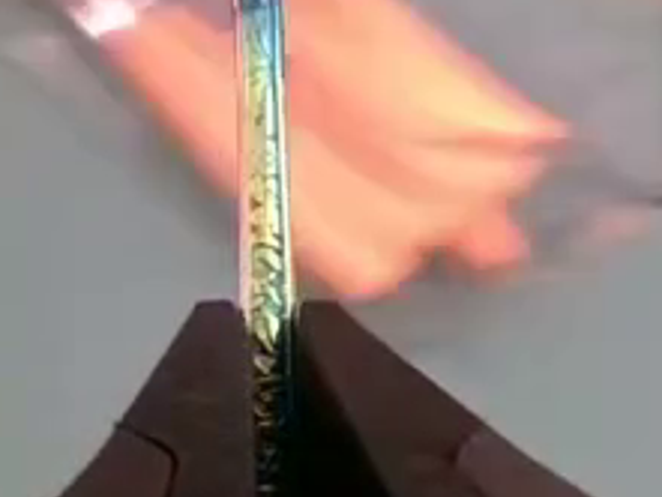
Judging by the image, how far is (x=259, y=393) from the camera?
8.9 centimetres

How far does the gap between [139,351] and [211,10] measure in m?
0.117

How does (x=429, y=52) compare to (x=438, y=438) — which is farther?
(x=429, y=52)

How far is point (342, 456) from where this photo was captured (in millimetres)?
79

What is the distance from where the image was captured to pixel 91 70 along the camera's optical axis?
0.290 meters

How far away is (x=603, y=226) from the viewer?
337 millimetres

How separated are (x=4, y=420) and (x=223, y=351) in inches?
6.27

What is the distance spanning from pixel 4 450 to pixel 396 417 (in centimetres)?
17.3

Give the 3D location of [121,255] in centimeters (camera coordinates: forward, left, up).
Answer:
(26.5, 5.9, -0.2)

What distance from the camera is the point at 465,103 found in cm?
32.0

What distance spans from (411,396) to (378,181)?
8.16 inches

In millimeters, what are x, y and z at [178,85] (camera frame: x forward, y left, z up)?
(287, 46, 49)

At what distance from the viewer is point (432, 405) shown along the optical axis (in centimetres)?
8.3

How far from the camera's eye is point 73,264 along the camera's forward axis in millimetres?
258

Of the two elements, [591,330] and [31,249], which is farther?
[591,330]

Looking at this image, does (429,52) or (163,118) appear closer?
(163,118)

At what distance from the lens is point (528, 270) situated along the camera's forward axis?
1.035 feet
